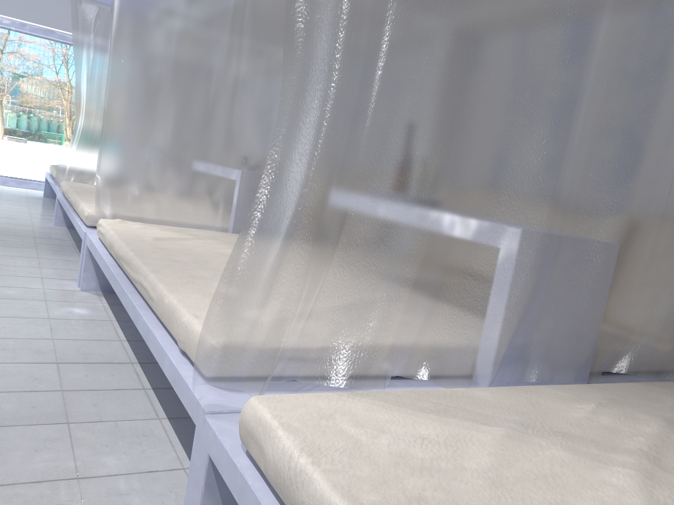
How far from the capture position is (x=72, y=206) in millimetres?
3974

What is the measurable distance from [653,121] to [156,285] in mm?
1471

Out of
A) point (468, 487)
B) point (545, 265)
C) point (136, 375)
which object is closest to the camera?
point (468, 487)

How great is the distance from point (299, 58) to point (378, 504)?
0.82 m

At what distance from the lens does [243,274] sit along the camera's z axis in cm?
116

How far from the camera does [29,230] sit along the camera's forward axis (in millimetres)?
4497

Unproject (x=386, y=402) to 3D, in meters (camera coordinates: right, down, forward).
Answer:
(0.09, 0.28, 1.09)

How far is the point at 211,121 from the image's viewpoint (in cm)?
324

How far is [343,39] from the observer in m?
1.08

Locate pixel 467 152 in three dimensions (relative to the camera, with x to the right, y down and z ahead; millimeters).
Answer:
(296, -226, 1324)

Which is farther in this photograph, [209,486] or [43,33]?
[43,33]

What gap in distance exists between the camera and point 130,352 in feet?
7.38

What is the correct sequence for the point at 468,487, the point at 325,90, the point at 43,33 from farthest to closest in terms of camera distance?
the point at 43,33
the point at 325,90
the point at 468,487

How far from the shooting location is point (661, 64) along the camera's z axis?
5.14ft

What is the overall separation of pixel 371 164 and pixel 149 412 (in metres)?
1.08

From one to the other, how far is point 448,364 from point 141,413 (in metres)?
0.94

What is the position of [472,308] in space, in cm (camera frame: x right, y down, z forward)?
(33, 14, 144)

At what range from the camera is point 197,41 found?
314 centimetres

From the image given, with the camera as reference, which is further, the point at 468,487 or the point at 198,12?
the point at 198,12

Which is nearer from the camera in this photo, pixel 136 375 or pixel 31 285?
pixel 136 375

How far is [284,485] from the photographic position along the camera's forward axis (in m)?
0.83

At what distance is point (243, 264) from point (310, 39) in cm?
46

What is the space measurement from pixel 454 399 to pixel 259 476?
432 millimetres
